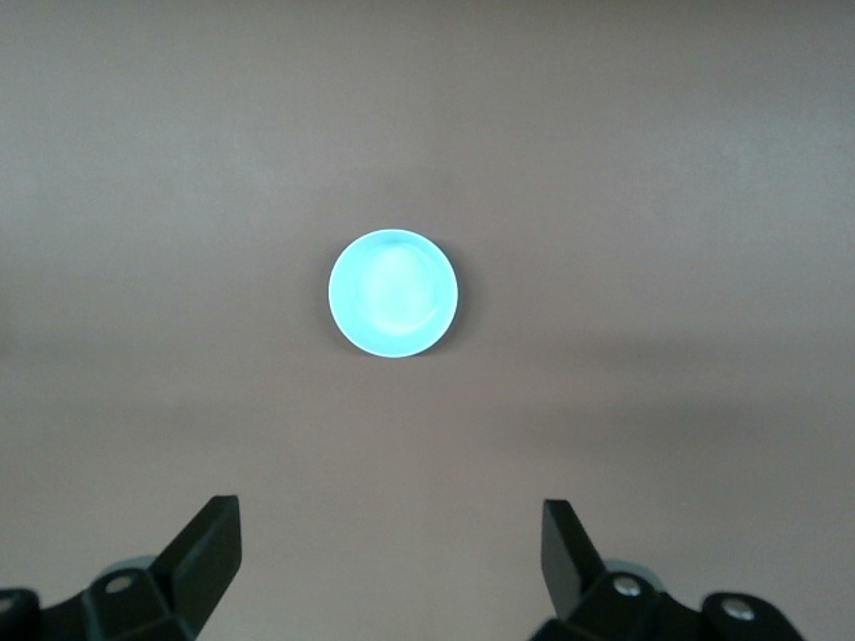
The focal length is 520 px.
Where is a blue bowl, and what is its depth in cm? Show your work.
Location: (393, 283)
Endpoints: (329, 293), (457, 293)
Size in the image = 457 - 329 = 128 px
Physical size ≈ 12.2 cm
Depth = focal length · physical size / size in the image = 520 · 12.2 / 128 = 49.6 cm
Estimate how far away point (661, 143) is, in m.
0.489
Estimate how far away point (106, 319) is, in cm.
53.4
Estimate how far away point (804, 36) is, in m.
0.470
